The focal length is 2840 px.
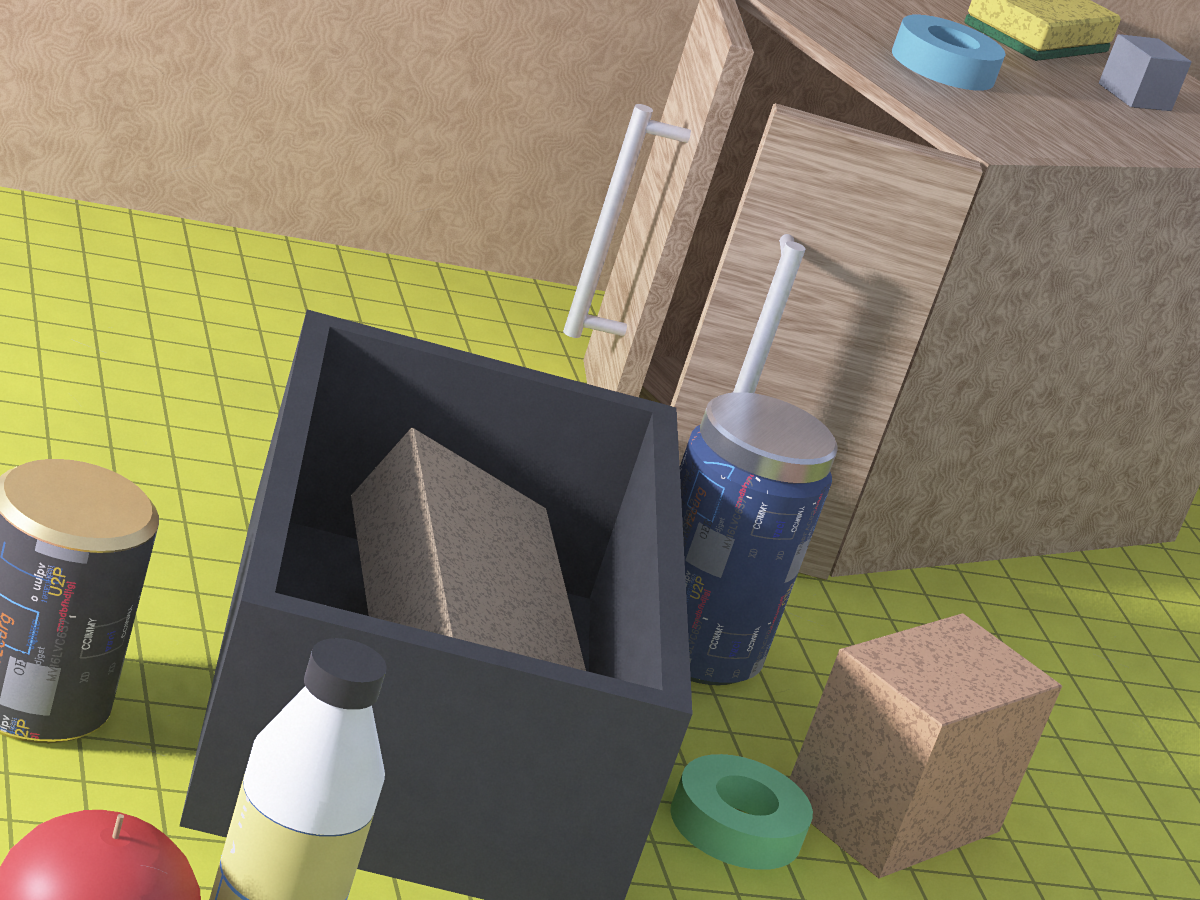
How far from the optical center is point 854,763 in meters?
1.38

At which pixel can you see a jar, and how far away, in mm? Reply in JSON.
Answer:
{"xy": [747, 526], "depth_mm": 1445}

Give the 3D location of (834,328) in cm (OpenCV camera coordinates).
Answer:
(12.9, -6.7, 156.1)

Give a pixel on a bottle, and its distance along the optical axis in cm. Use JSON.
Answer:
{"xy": [309, 786], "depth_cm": 110.6}

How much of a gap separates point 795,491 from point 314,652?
40.0cm

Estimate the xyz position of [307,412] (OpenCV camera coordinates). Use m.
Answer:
(-0.141, -0.018, 1.370)

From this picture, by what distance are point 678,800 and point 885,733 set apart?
10.5 cm

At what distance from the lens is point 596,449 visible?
1492mm

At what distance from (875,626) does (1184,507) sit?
30.4 cm

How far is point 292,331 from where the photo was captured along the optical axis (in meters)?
1.72

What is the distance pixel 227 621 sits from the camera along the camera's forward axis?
1.39 m

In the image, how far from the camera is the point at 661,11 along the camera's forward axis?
1817mm

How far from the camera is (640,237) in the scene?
170.8cm

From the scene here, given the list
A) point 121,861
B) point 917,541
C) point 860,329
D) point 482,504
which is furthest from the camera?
point 917,541

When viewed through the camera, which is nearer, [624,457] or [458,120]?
[624,457]

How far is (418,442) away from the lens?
142.5 cm

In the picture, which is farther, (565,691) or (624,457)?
(624,457)

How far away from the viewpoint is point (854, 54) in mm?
1632

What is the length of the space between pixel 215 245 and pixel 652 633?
600mm
